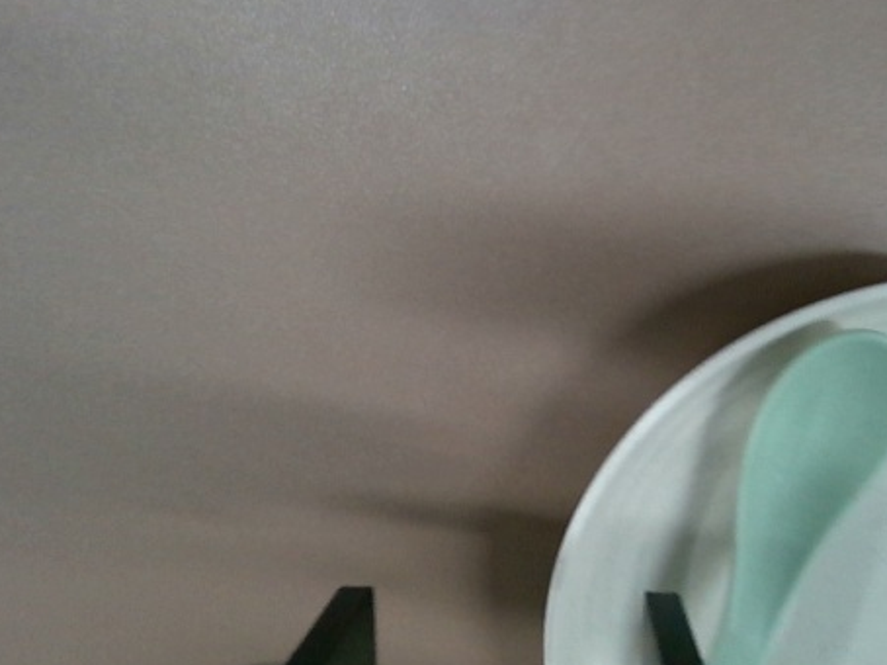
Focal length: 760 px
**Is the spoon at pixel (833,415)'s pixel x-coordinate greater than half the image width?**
Yes.

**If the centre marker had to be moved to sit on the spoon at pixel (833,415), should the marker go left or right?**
Right.

